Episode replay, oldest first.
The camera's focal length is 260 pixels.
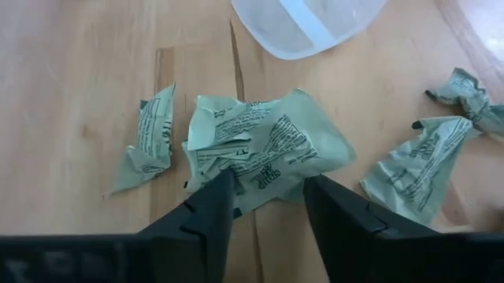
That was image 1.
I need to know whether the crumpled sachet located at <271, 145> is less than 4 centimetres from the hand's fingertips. yes
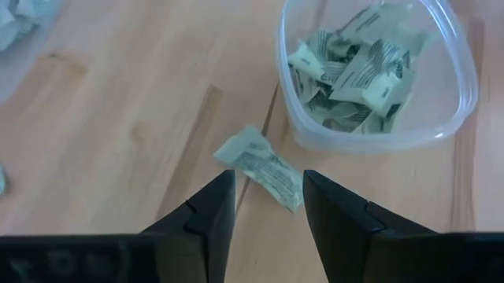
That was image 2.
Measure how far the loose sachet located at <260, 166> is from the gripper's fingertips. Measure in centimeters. 3.9 centimetres
